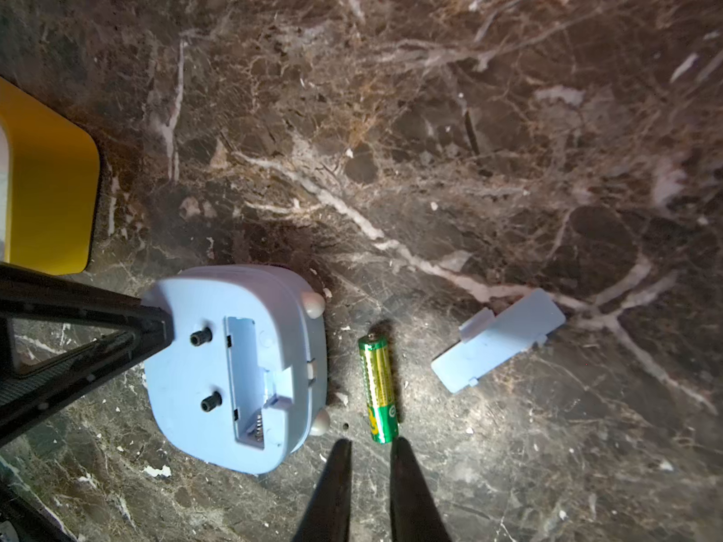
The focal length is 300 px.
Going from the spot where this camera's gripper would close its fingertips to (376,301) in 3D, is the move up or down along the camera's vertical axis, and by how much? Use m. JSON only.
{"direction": "up", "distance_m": 0.039}

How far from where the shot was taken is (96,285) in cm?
23.0

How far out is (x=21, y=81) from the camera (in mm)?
228

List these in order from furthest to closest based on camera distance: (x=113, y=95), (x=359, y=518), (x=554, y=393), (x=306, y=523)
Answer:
(x=113, y=95), (x=359, y=518), (x=554, y=393), (x=306, y=523)

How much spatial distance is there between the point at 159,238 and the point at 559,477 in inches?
9.84

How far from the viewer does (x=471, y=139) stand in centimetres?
12.5

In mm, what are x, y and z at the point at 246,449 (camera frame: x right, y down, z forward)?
(-53, 78, 141)

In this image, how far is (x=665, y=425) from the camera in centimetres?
11.3

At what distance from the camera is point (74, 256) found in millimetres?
218

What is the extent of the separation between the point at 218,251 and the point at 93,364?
3.04 inches

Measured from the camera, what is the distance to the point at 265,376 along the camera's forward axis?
14.1 centimetres

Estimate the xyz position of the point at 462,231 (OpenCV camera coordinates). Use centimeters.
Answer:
(4.4, -1.5, 13.1)

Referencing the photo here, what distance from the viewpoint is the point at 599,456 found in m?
0.12

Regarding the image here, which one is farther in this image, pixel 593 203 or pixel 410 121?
pixel 410 121

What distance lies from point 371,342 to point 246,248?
0.290 feet

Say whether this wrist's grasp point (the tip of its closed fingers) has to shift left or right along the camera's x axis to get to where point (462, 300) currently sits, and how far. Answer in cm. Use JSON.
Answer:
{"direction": "right", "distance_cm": 4.2}

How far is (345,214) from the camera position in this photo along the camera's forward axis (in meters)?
0.15

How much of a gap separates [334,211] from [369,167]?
0.085ft

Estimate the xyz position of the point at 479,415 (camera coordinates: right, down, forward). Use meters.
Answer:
(0.055, 0.063, 0.138)

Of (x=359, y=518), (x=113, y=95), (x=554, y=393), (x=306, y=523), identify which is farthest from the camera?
(x=113, y=95)

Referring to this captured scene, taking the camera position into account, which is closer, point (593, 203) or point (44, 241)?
point (593, 203)

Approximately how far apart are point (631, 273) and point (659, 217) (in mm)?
20

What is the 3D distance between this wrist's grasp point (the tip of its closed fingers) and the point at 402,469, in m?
0.02

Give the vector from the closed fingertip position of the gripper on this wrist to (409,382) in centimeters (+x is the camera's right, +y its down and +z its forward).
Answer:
(2.1, -0.1, 5.5)

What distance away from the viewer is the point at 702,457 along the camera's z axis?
0.11 metres

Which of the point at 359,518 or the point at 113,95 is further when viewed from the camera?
the point at 113,95

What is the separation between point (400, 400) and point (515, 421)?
0.05 metres
